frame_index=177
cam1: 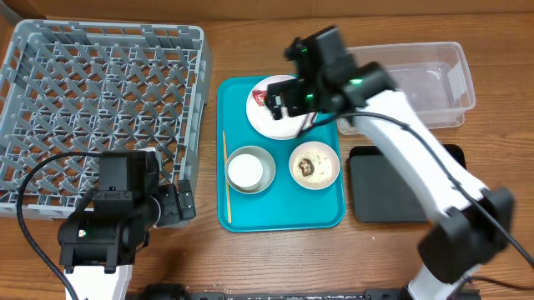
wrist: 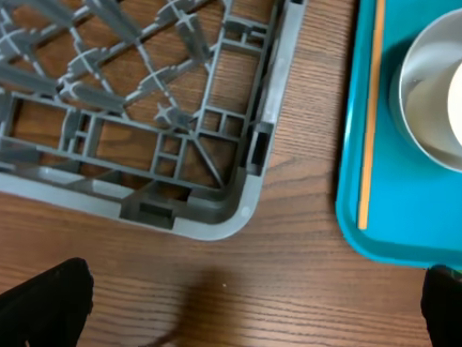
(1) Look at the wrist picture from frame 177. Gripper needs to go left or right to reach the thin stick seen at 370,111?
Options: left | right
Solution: right
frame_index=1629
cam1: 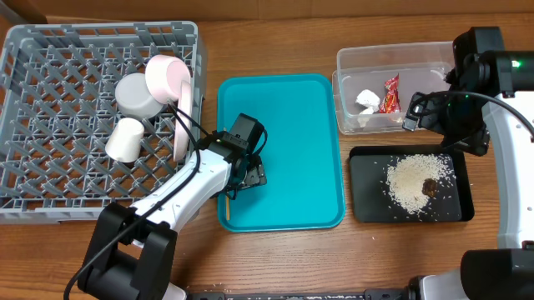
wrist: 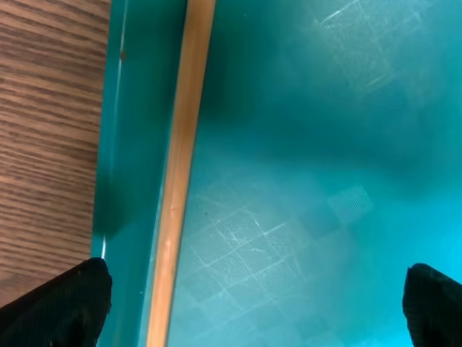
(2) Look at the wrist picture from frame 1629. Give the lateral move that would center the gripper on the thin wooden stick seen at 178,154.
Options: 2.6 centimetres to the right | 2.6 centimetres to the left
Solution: 2.6 centimetres to the left
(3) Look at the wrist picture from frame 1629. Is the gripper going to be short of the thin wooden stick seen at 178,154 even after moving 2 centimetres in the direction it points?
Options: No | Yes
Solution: Yes
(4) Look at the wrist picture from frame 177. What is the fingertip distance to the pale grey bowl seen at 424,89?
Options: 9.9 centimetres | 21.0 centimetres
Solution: 21.0 centimetres
